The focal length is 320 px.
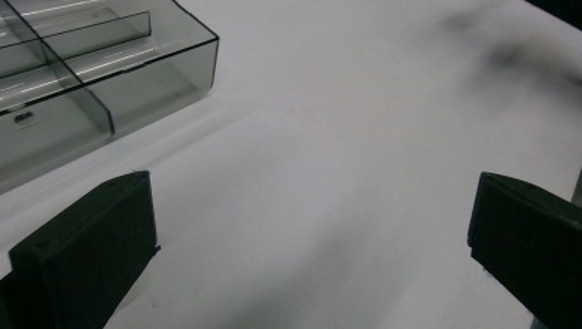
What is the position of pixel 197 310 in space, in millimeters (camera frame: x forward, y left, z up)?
(130, 38, -59)

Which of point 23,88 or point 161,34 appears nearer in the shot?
point 23,88

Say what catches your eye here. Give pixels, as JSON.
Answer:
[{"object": "box", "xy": [79, 72]}]

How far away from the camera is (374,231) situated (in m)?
0.17

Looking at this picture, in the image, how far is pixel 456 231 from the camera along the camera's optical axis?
0.619 ft

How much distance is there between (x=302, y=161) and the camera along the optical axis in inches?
7.42

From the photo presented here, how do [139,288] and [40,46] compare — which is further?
[40,46]

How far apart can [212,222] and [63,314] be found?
99 millimetres

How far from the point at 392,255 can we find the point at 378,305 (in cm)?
2.8

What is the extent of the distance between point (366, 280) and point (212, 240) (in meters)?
0.08

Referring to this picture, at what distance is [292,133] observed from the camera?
7.84 inches

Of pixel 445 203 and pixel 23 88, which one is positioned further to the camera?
pixel 445 203

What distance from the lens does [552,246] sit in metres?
0.07

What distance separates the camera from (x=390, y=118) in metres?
0.23

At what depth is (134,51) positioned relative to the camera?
19.9 centimetres

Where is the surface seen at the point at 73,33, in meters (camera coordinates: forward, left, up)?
(0.169, 0.117, 0.071)

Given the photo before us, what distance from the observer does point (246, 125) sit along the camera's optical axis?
0.19 metres

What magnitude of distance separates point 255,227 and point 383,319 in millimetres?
72
